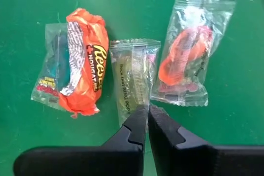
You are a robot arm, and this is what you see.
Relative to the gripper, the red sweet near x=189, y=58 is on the right.
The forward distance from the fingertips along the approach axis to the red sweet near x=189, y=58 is 1 centimetre.
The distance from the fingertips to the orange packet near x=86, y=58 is 6 centimetres.
